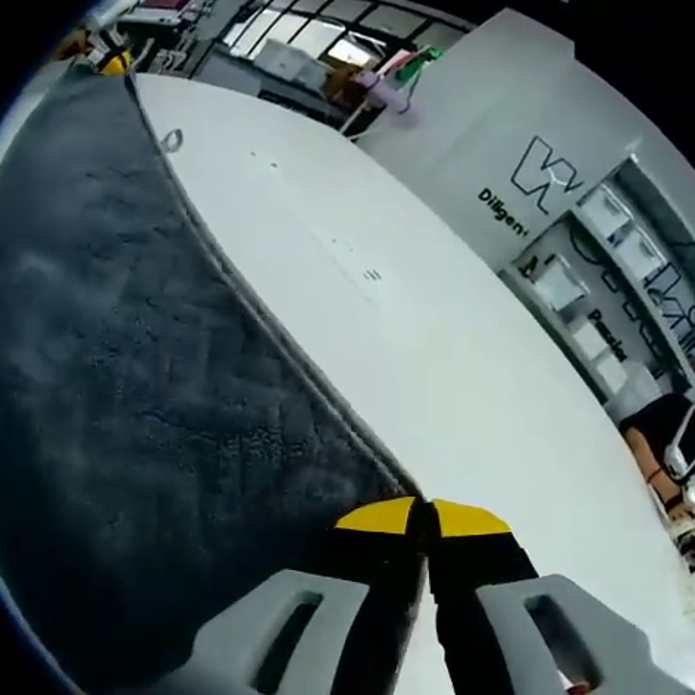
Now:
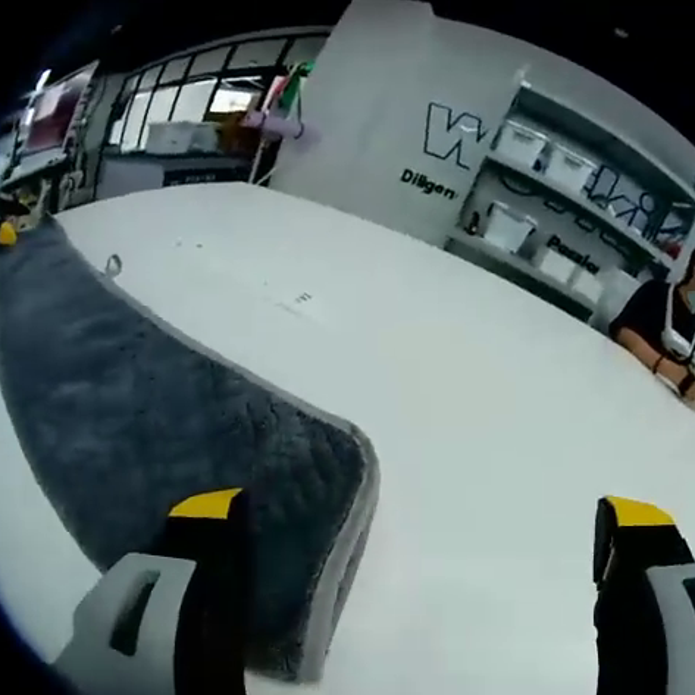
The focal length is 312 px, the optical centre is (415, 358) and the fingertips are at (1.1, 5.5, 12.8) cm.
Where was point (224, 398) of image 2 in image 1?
[248, 380]
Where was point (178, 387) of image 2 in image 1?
[183, 329]
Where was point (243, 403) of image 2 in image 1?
[275, 400]
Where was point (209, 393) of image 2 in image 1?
[230, 360]
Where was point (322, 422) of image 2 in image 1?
[378, 467]
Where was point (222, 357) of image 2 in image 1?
[264, 316]
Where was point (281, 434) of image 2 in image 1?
[320, 468]
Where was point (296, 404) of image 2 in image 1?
[349, 428]
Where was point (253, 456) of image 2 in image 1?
[268, 490]
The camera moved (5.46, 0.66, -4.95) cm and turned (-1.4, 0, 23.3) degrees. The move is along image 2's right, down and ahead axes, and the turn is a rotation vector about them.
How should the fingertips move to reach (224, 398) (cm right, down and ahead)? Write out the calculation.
Same point in image 1: (248, 380)
Lens distortion: too large to triangulate
Estimated depth ≈ 16.2 cm
Right of the camera ≈ -11.6 cm
Down from the camera ≈ 2.4 cm
Offset = (right, down, depth) − fingertips = (-11.6, 2.4, 16.2) − (1.1, 5.5, 12.8) = (-12.7, -3.1, 3.4) cm
Between the fingers? no
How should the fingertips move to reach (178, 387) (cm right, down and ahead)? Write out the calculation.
Same point in image 1: (183, 329)
Lens distortion: too large to triangulate
Estimated depth ≈ 15.2 cm
Right of the camera ≈ -14.7 cm
Down from the camera ≈ 1.8 cm
Offset = (right, down, depth) − fingertips = (-14.7, 1.8, 15.2) − (1.1, 5.5, 12.8) = (-15.8, -3.7, 2.4) cm
Between the fingers? no
